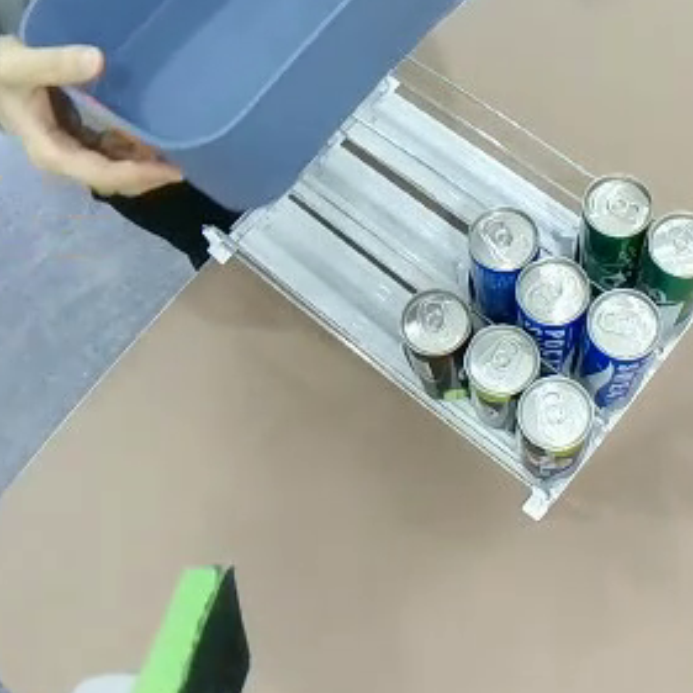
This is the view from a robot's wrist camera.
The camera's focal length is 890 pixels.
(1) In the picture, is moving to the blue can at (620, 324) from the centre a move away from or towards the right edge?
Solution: Towards
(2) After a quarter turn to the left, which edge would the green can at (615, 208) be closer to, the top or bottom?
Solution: Top
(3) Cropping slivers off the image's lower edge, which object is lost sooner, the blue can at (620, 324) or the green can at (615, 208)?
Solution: The blue can
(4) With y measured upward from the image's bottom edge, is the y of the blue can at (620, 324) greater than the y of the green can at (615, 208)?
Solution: No
